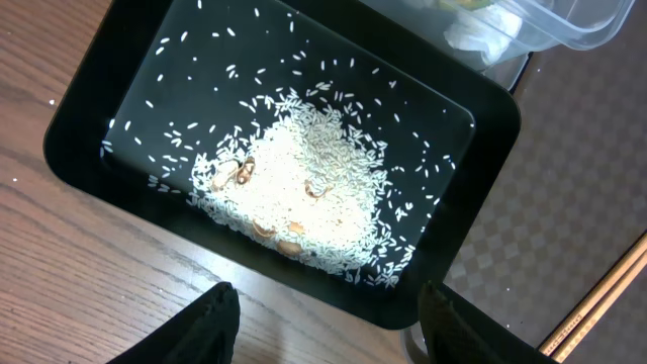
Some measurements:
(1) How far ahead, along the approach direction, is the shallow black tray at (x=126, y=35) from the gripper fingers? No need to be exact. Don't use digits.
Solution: One hundred sixty-five millimetres
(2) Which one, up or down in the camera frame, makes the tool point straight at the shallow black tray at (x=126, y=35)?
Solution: Up
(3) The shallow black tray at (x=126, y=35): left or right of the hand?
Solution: Left
